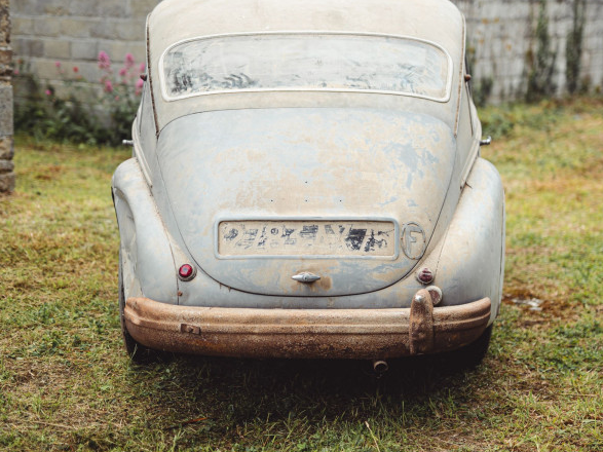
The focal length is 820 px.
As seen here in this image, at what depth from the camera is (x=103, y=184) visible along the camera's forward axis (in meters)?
7.89

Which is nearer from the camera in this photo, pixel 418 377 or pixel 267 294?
pixel 267 294

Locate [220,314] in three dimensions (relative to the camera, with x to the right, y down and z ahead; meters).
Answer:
(-0.32, 0.35, 3.26)

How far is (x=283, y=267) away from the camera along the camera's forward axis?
333 centimetres

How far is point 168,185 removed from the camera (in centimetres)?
369

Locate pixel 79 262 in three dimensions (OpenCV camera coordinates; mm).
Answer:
(-1490, 245, 5525)

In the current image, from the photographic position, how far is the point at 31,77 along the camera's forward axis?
1057 centimetres

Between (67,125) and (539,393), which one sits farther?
(67,125)

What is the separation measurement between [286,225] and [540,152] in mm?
6996

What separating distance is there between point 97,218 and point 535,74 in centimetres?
836

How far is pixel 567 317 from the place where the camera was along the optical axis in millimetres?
4829

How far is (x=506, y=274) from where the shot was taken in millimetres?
5668

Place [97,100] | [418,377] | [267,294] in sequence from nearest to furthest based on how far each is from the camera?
[267,294] → [418,377] → [97,100]

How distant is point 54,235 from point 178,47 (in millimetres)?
2294

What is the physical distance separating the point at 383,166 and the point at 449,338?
2.64 feet

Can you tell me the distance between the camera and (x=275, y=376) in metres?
3.97

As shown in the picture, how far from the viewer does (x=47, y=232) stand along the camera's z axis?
6.03 meters

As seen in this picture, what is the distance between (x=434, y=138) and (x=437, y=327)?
98cm

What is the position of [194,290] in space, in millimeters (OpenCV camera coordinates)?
(-437, 263, 3362)

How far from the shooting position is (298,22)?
4257mm

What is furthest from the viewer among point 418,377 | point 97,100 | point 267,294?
point 97,100

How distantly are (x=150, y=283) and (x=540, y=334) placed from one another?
232 centimetres
